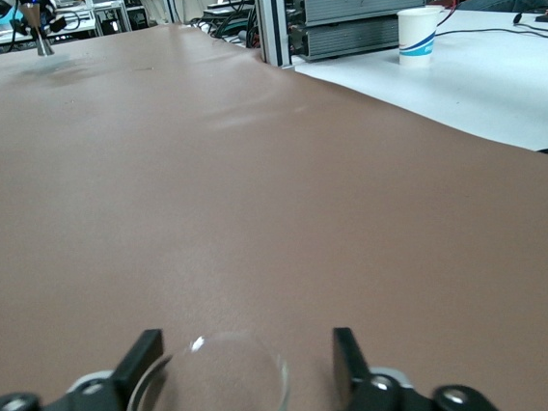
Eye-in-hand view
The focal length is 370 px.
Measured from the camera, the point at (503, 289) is 20.4 cm away.
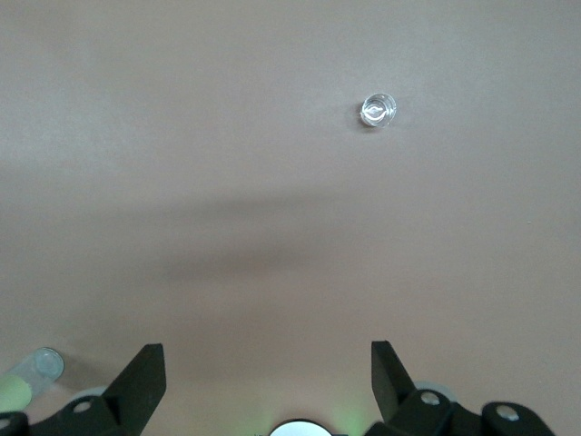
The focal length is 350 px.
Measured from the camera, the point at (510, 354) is 63.2 cm away.
